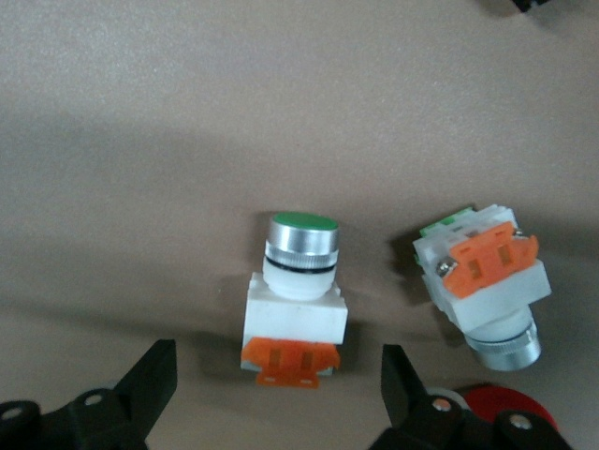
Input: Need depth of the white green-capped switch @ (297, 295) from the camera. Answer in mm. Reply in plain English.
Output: The range from the camera to the white green-capped switch @ (297, 295) is 130 mm.
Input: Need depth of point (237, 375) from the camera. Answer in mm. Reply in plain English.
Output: The range from the camera to point (237, 375) is 165 mm.
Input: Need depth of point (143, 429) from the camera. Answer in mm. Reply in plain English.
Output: The range from the camera to point (143, 429) is 123 mm.
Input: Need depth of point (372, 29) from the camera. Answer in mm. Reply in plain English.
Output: The range from the camera to point (372, 29) is 136 mm.
